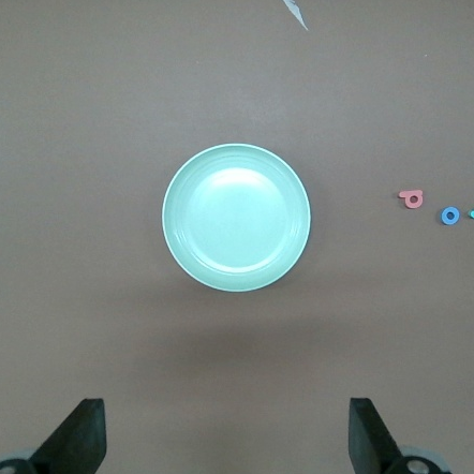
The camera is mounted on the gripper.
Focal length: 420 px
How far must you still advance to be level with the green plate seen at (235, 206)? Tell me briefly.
Around 41.7 centimeters to go.

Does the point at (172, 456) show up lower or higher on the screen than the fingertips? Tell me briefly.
In the 2D image, the point at (172, 456) appears lower than the fingertips.

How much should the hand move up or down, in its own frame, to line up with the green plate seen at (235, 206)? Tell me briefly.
A correction of 8.8 centimeters up.

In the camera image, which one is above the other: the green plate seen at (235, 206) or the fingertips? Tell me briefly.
In the camera image, the green plate seen at (235, 206) is above the fingertips.

